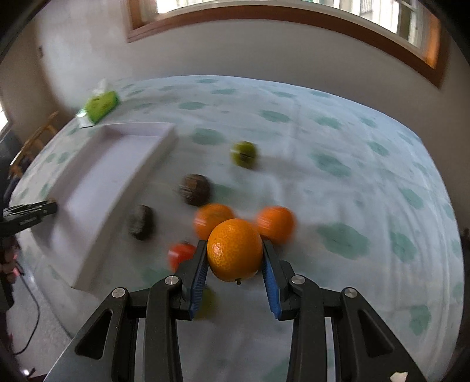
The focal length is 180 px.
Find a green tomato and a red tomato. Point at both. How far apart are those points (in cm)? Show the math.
Green tomato: pixel (244, 153), depth ≈ 22.5 cm
Red tomato: pixel (181, 255), depth ≈ 15.2 cm
Offset across the image ≈ 12.4 cm
Depth offset = 22.5 - 15.2 = 7.3 cm
Straight-line distance = √(offset across the image² + depth offset²) = √(12.4² + 7.3²) = 14.4 cm
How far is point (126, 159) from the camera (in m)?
0.27
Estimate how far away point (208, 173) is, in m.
0.24
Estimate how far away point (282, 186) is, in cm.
22.5
